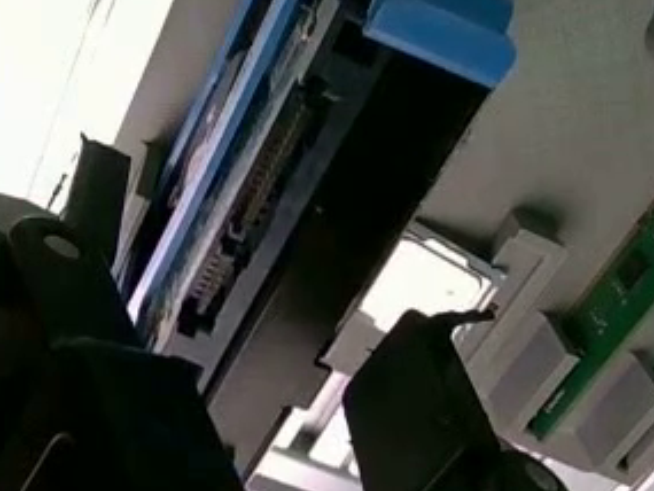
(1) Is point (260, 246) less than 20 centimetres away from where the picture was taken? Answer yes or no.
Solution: yes
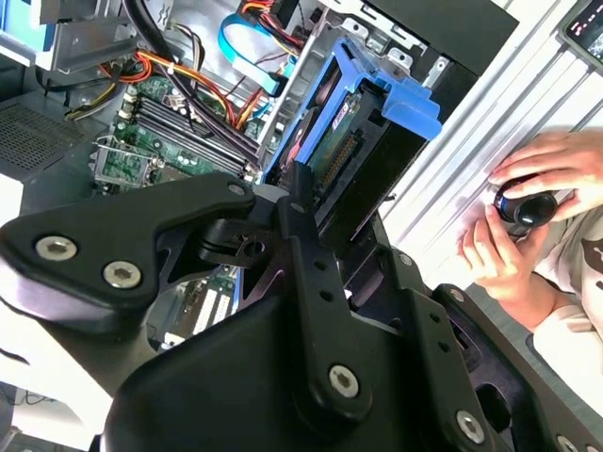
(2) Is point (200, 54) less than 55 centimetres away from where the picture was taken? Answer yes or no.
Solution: yes
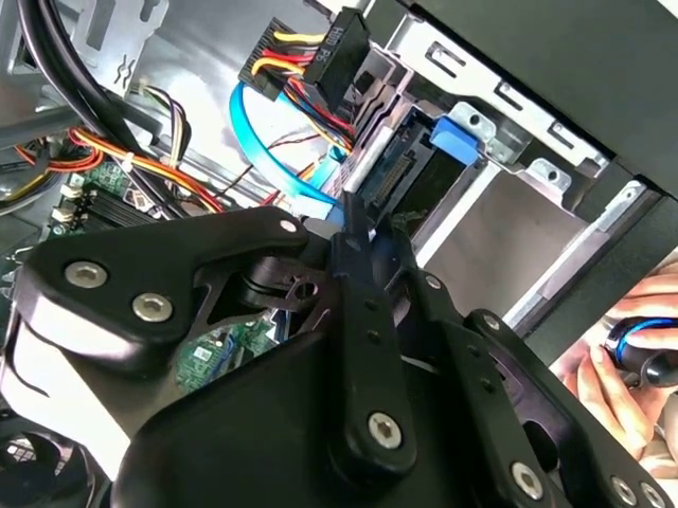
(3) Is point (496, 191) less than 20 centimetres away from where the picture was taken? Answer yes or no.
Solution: no
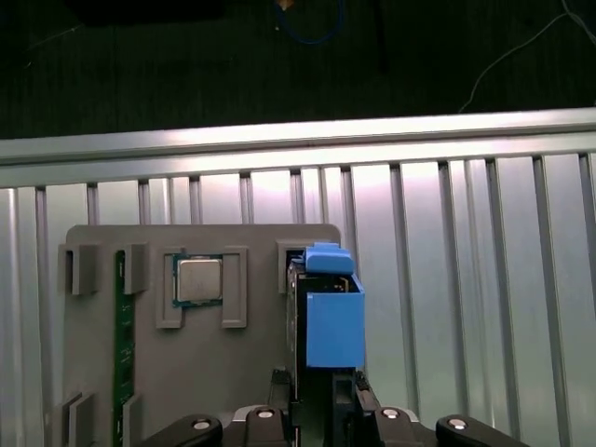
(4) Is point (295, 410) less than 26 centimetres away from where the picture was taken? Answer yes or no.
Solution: yes
